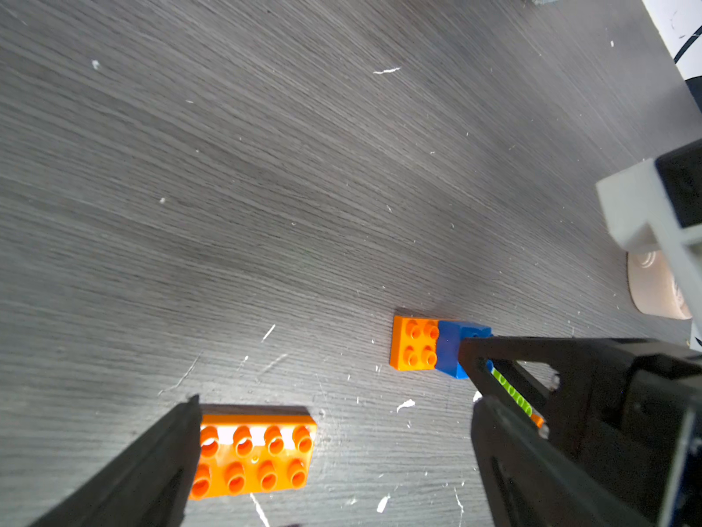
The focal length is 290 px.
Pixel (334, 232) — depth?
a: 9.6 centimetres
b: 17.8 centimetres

b

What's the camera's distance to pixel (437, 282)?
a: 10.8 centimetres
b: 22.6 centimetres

b

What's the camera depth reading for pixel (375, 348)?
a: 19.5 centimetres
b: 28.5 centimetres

a

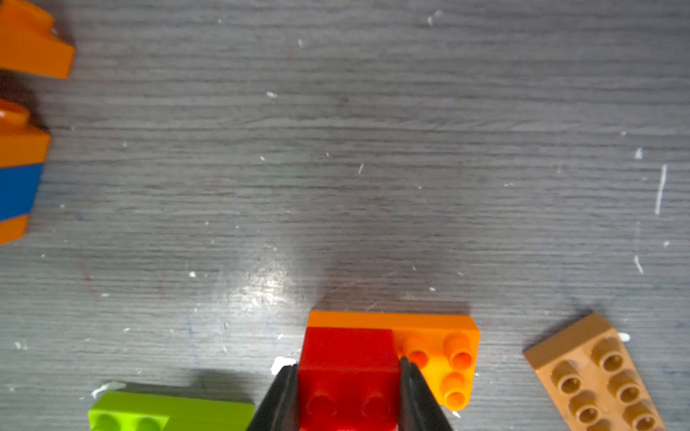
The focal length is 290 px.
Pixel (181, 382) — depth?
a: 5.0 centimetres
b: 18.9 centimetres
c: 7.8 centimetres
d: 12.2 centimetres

d

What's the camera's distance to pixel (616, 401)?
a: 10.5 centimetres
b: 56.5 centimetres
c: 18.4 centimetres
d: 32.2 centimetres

a

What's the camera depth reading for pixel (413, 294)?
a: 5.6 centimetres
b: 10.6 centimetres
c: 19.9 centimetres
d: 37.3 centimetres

b

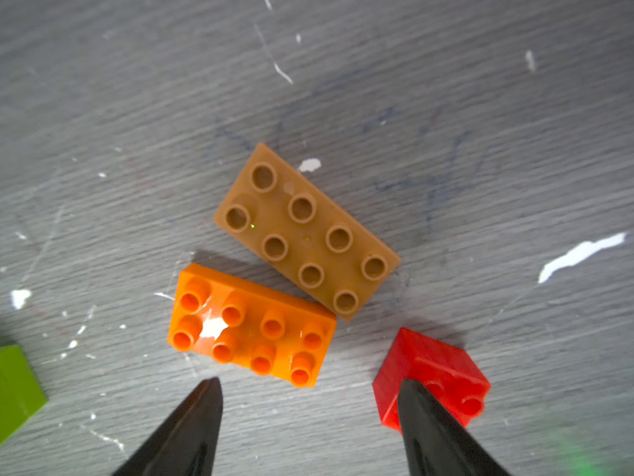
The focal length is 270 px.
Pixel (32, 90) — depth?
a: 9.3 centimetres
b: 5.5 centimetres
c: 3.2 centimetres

a

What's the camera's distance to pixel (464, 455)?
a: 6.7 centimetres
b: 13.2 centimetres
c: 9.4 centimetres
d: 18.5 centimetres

a

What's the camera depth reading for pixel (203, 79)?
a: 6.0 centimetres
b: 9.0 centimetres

b

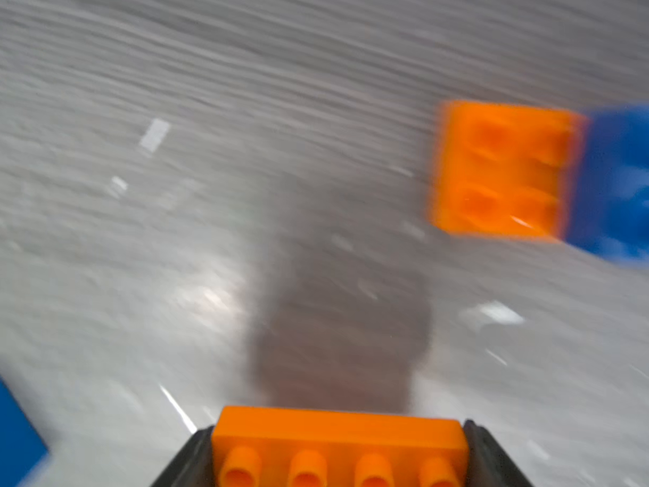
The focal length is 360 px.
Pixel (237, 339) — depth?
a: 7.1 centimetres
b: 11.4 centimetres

b

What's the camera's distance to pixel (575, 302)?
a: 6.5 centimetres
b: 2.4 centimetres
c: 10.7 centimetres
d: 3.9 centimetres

c

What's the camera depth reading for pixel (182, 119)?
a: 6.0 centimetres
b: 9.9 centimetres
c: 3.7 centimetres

b

